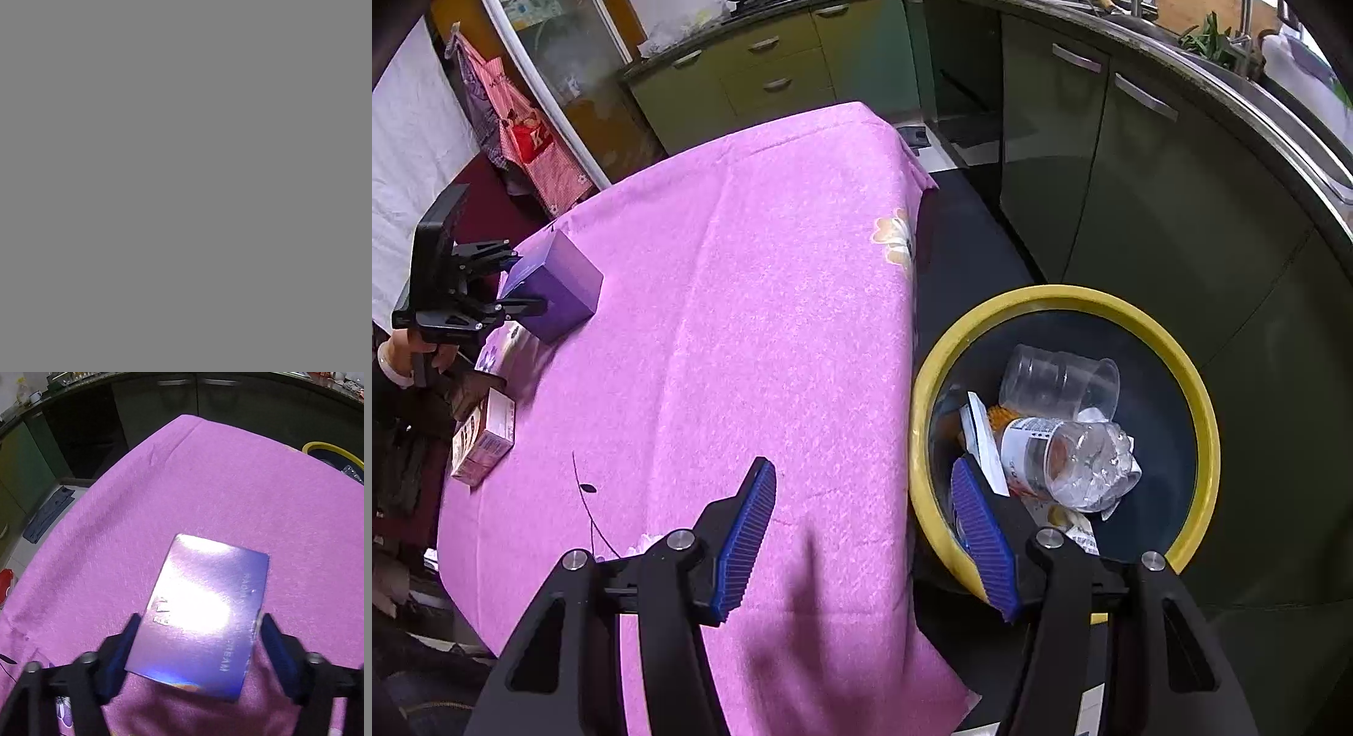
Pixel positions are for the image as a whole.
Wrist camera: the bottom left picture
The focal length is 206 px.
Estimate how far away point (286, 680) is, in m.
0.071
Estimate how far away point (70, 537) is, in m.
0.189
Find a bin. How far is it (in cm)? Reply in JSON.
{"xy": [353, 463], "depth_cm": 38.0}
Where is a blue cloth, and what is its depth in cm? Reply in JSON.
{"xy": [48, 513], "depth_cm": 123.4}
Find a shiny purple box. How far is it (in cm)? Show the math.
Pixel: (203, 610)
Opposite edges: (149, 600), (257, 631)
Span in pixels = √((257 - 149)² + (631 - 600)²) = 112 px
Physical span ≈ 5.3 cm
Depth = focal length · physical span / span in pixels = 206 · 5.3 / 112 = 9.7 cm
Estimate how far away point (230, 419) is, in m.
0.645
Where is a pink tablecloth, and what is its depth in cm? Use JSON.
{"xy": [236, 493], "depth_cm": 22.6}
